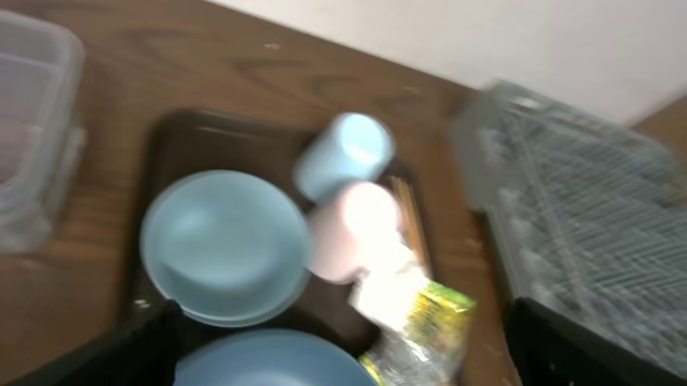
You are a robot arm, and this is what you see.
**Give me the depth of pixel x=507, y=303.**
About 16.4 inches.

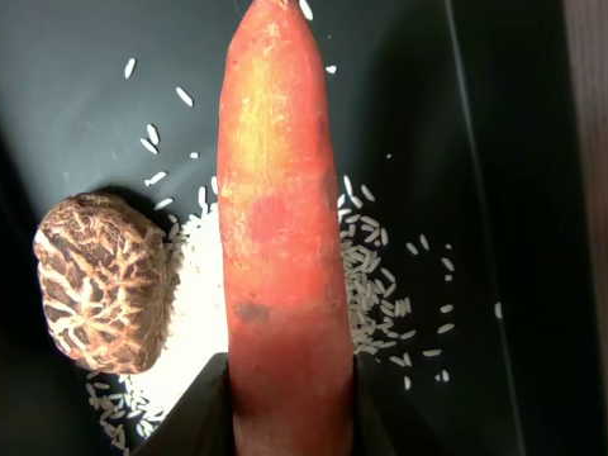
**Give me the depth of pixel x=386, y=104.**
About 5.5 inches.

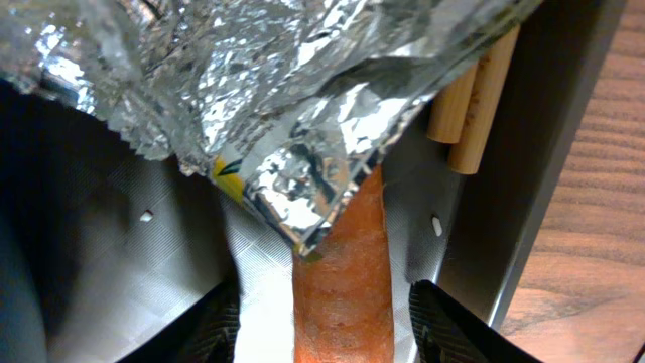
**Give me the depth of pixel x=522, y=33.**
About 3.0 inches.

